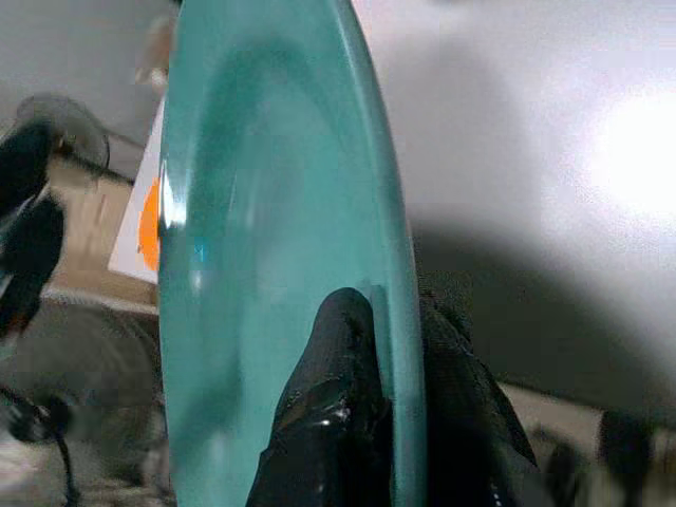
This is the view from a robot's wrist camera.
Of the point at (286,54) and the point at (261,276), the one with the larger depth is the point at (261,276).
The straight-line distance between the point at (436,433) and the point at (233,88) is 0.135 m.
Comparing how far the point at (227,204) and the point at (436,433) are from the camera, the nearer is the point at (436,433).
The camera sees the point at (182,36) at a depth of 0.154 m.
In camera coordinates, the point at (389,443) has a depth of 0.061 m.
